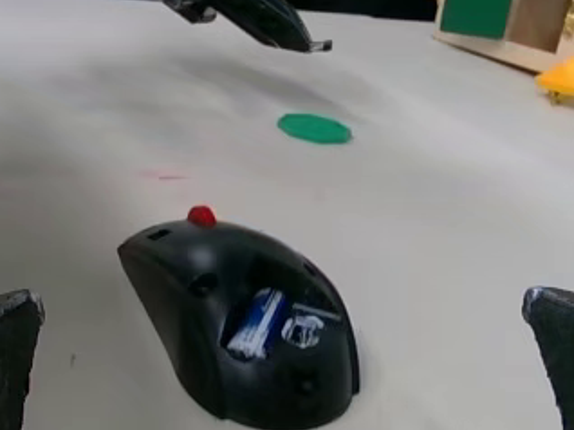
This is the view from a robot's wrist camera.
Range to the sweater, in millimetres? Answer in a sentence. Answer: I can't spot any sweater.
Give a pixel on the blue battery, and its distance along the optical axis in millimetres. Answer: (257, 324), 220 millimetres
